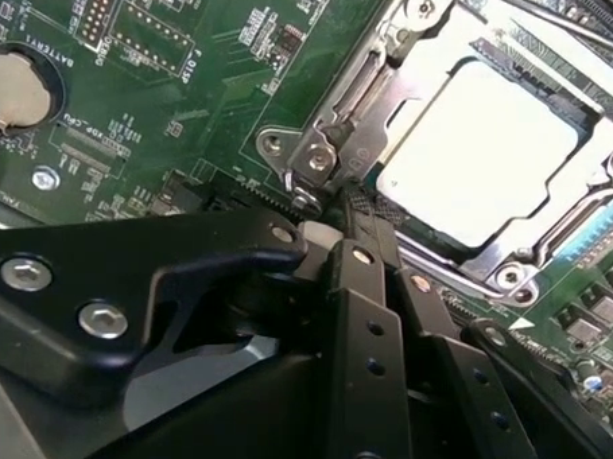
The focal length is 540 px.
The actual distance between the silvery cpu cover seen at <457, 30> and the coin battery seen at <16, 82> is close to 0.113 meters.
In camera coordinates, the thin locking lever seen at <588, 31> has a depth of 0.129 meters.
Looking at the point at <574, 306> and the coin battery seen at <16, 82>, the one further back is the point at <574, 306>.
